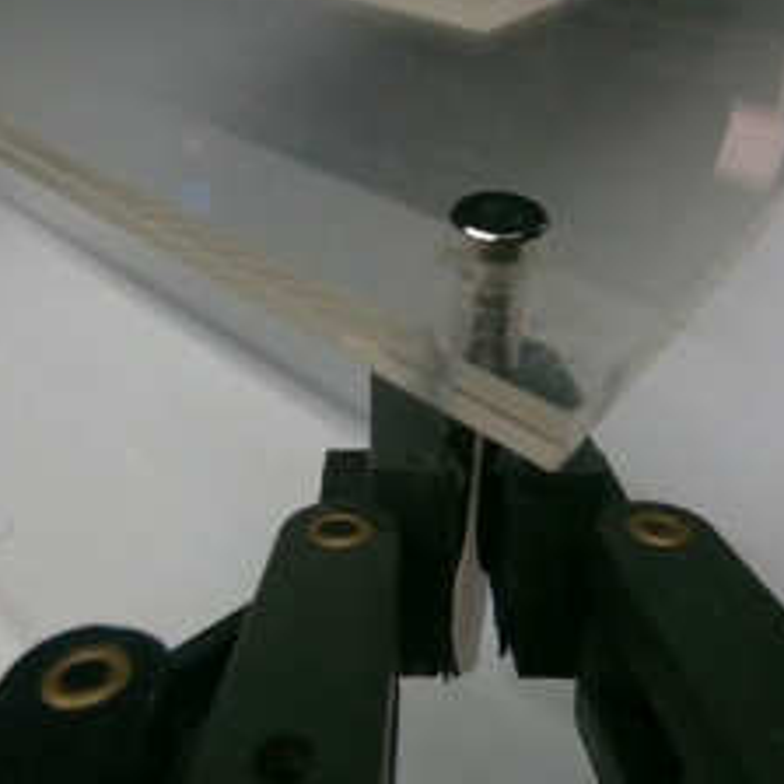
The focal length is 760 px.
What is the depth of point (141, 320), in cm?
18.4
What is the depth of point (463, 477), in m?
0.081
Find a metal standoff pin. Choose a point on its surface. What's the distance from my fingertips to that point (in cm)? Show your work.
Where the fingertips would meet: at (450, 421), depth: about 11.2 cm
Metal standoff pin: at (498, 215), depth: about 7.8 cm
Forward = object depth - fingertip depth = 7.8 - 11.2 = -3.4 cm
Right of the fingertips: about 0.2 cm
Down from the fingertips: about -2.4 cm
Straight-line distance = sqrt(forward^2 + right^2 + down^2) = sqrt((-3.4)^2 + 0.2^2 + (-2.4)^2) = 4.2 cm
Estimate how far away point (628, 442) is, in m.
0.146
